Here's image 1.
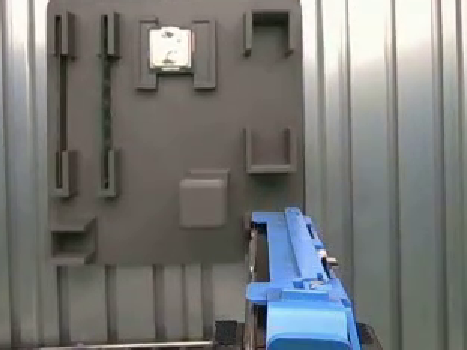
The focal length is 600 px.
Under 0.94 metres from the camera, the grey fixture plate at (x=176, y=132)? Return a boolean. true
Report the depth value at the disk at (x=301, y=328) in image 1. about 0.120 metres
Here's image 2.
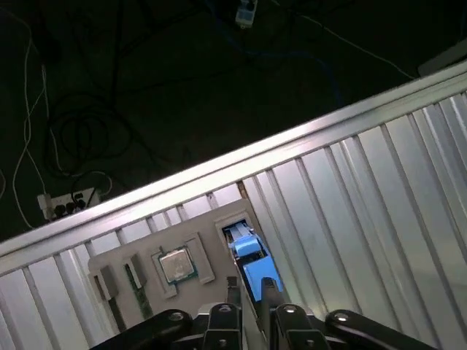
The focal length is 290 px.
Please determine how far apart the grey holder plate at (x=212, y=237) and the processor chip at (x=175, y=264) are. about 0.052 metres
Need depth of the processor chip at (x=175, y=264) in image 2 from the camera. about 0.332 metres
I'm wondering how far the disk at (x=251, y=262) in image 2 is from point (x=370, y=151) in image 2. about 0.251 metres
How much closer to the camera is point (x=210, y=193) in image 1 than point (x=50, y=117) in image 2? 0.808 metres
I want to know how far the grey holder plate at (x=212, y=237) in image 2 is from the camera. about 0.347 metres
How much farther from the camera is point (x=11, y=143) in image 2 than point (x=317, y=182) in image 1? 0.658 metres
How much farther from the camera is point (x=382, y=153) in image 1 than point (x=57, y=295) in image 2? 0.154 metres
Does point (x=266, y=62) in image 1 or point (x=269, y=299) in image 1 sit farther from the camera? point (x=266, y=62) in image 1
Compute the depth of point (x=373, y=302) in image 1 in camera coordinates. about 0.508 metres
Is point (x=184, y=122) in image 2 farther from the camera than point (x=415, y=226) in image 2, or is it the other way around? point (x=184, y=122) in image 2
